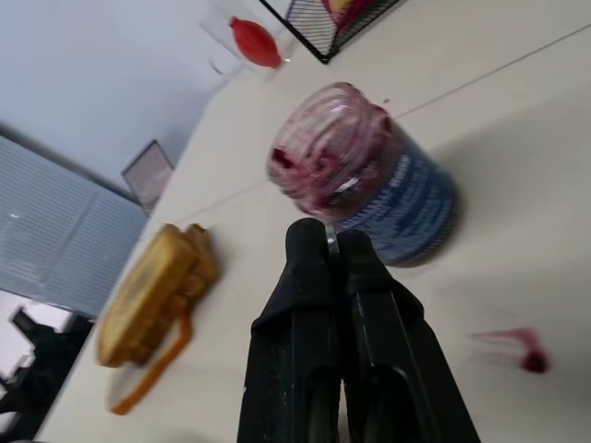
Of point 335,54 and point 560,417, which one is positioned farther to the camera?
point 335,54

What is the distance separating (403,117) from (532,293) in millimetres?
152

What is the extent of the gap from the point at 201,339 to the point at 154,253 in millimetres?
119

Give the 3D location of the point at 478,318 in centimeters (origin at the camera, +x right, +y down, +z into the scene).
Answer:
(7.4, 3.9, 14.3)

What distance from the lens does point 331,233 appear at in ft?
0.318

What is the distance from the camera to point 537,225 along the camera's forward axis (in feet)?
0.469

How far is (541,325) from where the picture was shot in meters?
0.125

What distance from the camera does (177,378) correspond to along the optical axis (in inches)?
12.12

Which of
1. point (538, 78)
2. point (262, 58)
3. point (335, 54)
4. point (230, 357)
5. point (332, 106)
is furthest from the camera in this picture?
point (262, 58)

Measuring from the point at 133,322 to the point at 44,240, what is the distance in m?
1.223

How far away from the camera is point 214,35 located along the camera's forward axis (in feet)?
1.720

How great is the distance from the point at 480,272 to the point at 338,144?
80 mm

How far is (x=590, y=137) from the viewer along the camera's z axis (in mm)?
145

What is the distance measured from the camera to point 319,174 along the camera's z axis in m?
0.143

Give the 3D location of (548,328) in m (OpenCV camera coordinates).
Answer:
(0.088, 0.037, 0.123)

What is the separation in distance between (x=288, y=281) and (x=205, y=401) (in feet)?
0.748

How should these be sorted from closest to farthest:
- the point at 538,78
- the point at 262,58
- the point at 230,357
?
the point at 538,78, the point at 230,357, the point at 262,58

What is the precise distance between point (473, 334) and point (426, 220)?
5.0cm

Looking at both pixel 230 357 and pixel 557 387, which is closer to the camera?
pixel 557 387

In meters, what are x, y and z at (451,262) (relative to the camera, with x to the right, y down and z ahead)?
(0.073, 0.019, 0.164)

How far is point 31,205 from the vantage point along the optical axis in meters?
1.284

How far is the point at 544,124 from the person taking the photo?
0.536ft

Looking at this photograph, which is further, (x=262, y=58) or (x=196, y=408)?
(x=262, y=58)
